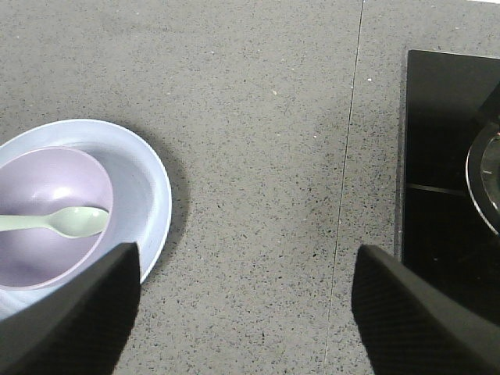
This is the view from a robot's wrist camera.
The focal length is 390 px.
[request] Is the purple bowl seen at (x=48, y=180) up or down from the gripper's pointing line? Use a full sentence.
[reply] In the gripper's own frame, the vertical direction toward the purple bowl seen at (x=48, y=180) is down.
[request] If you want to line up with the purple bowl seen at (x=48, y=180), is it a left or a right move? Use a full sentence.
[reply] The side of the gripper that the purple bowl seen at (x=48, y=180) is on is the left.
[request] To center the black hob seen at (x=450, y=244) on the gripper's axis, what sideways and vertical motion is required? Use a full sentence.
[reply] The in-plane displacement from the gripper axis to the black hob seen at (x=450, y=244) amounts to 7.5 inches to the right and 4.8 inches down.
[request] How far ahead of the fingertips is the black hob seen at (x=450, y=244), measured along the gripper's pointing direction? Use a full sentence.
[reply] In the pointing direction, the distance still to close between the jaws and the black hob seen at (x=450, y=244) is 8.5 inches.
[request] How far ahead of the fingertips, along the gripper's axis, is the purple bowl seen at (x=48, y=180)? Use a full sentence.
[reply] To be level with the purple bowl seen at (x=48, y=180), the gripper must still advance 11.1 inches.
